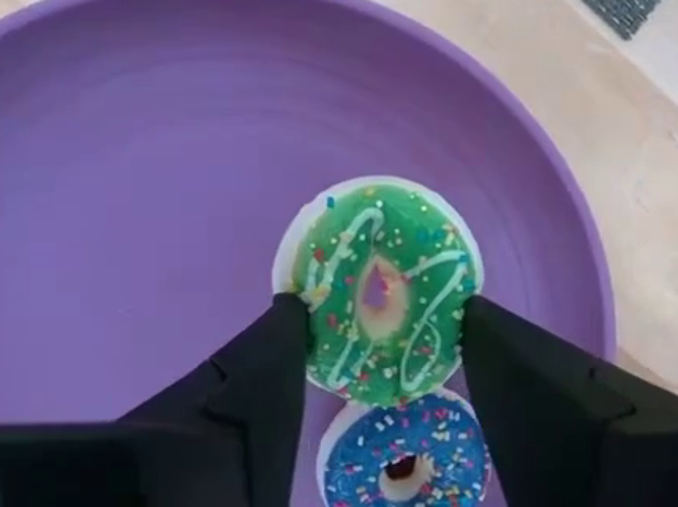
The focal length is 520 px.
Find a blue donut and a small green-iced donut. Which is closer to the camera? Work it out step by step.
Blue donut: pixel (402, 458), depth: about 13.9 cm
Small green-iced donut: pixel (381, 239), depth: about 10.0 cm
Comparison: 10.0 < 13.9
Answer: small green-iced donut
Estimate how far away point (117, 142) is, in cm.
12.5
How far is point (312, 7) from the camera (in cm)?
11.3
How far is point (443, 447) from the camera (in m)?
0.138
